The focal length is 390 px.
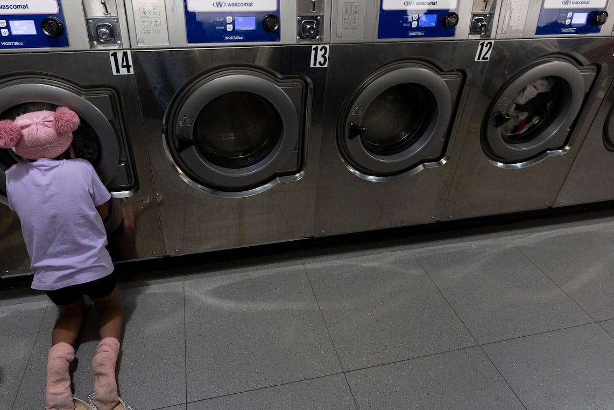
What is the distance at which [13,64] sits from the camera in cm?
98

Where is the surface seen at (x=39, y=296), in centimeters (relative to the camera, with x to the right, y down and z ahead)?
(-105, 35, 145)

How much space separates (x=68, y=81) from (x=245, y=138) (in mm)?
622

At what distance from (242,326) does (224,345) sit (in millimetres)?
101

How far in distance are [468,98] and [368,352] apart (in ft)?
3.30

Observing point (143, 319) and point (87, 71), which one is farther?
point (143, 319)

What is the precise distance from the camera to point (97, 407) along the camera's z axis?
1.11m

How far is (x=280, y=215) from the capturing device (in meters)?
1.59

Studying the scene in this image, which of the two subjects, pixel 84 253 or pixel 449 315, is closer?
pixel 84 253

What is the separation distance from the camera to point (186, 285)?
1567 mm

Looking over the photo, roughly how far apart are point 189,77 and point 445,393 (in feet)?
4.11

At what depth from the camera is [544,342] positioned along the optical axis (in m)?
1.50

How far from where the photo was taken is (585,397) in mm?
1342

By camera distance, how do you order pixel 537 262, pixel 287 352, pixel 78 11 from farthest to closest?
pixel 537 262
pixel 287 352
pixel 78 11

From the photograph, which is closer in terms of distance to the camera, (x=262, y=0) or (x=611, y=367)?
(x=262, y=0)

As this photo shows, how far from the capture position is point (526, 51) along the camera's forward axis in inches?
59.2

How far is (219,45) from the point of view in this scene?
1.13m

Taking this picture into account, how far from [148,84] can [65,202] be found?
420 mm

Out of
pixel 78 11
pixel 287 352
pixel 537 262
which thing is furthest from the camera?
pixel 537 262

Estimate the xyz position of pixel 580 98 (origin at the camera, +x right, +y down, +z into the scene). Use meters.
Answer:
(1.11, -0.45, 1.71)

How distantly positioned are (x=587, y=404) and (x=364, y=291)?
73cm

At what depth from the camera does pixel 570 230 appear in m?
2.11

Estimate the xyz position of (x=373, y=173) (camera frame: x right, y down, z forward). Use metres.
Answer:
(0.26, -0.14, 1.63)
